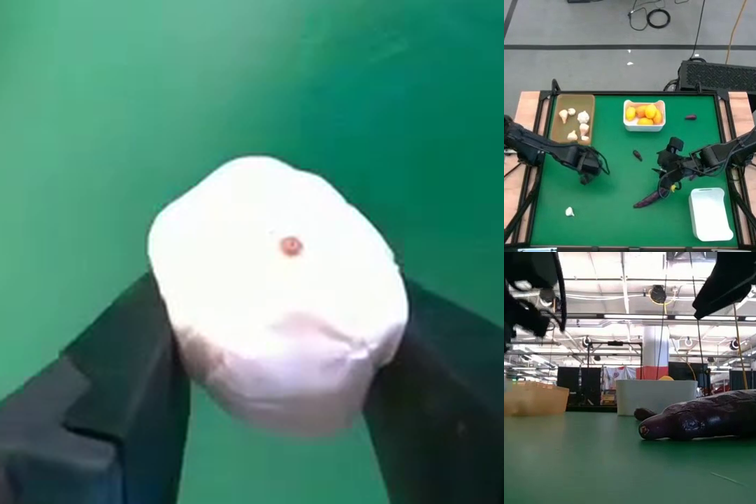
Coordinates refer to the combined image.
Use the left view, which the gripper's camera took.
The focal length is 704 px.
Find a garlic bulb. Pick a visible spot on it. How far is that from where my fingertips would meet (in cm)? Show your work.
Where the fingertips would meet: at (267, 306), depth ≈ 11.0 cm
Garlic bulb: at (278, 319), depth ≈ 8.3 cm
Ahead = object depth - fingertip depth = 8.3 - 11.0 = -2.7 cm
Right of the fingertips ≈ -0.1 cm
Down from the fingertips ≈ -0.3 cm
Distance = √(ahead² + right² + down²) = √((-2.7)² + (-0.1)² + (-0.3)²) = 2.7 cm
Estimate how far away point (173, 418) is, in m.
0.086
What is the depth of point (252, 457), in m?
0.158
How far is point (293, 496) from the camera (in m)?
0.158
